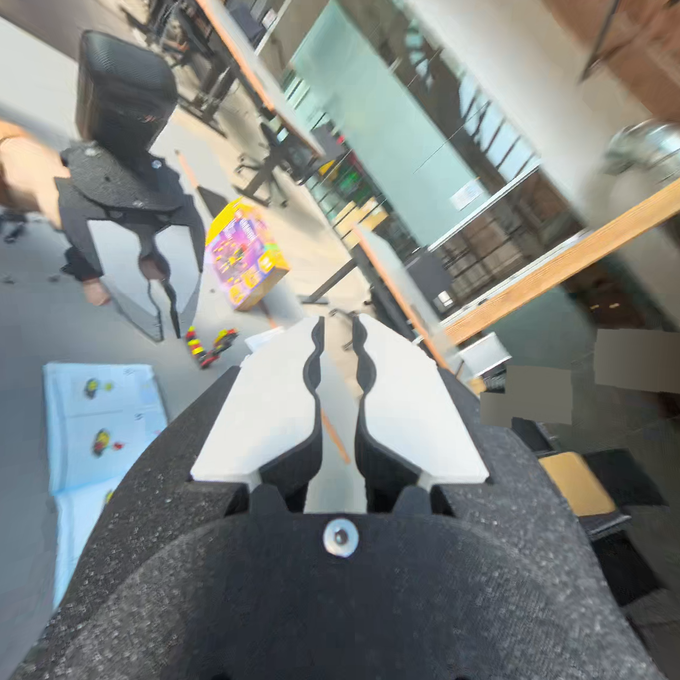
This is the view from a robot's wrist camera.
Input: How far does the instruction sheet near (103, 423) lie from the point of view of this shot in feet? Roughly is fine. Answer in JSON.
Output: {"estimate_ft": 1}
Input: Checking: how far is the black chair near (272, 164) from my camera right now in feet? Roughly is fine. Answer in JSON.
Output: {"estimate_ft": 8}
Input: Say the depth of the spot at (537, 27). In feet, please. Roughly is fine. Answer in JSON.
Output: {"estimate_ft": 10}
